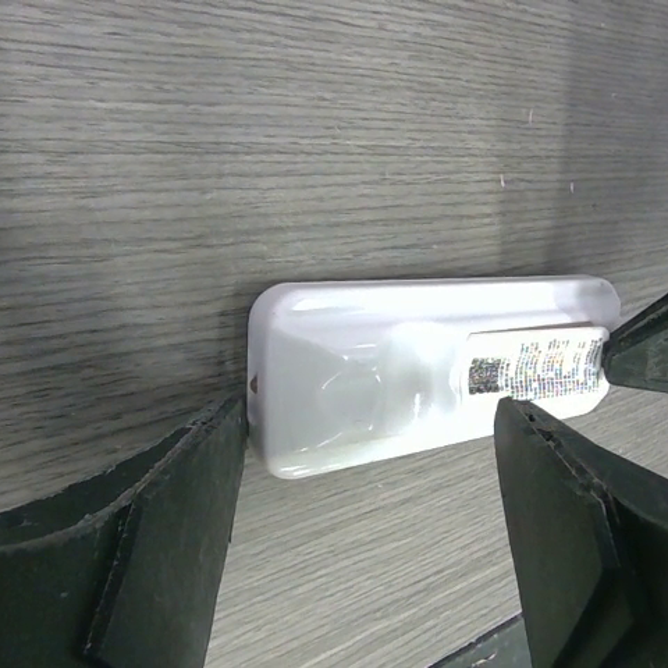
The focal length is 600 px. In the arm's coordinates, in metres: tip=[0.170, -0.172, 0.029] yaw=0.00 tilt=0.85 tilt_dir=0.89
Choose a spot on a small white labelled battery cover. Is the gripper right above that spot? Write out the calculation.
Small white labelled battery cover: pixel (387, 361)
Where the gripper would land: (365, 403)
Gap right in the picture ≈ 0.007 m
Gap up in the picture ≈ 0.010 m
Picture right, in the arm's axes = (cos(yaw), sin(yaw)) = (cos(0.00), sin(0.00)) = (1.000, 0.000)
Picture up, in the arm's axes = (-sin(yaw), cos(yaw)) = (0.000, 1.000)
Move = gap right · picture right + gap up · picture up = 0.007 · (1.000, 0.000) + 0.010 · (0.000, 1.000) = (0.007, 0.010) m
Goal = tip + move = (0.170, -0.172) + (0.007, 0.010) = (0.177, -0.162) m
Distance to move = √(0.007² + 0.010²) = 0.012 m
Lined up (within 0.02 m)? 0.012 < 0.02, so yes
